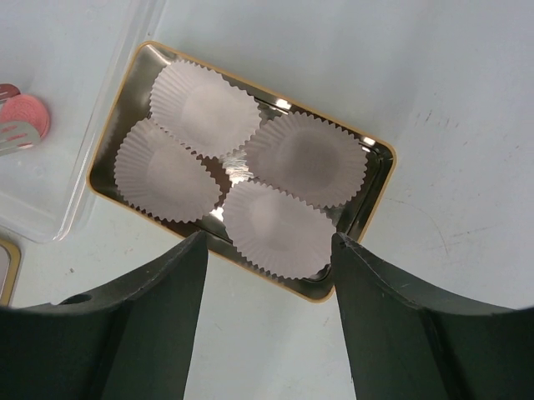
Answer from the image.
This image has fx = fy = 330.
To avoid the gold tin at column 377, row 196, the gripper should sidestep left.
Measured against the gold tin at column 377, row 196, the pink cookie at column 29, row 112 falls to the left in the image.
